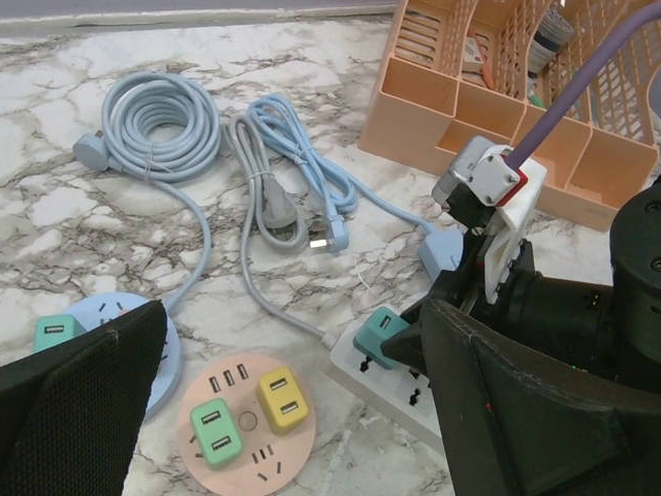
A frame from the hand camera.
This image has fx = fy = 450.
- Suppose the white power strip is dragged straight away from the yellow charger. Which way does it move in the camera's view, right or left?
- right
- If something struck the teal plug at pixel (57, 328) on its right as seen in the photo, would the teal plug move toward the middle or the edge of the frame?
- the edge
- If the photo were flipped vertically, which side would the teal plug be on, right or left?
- left
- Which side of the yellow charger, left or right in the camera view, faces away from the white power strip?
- left
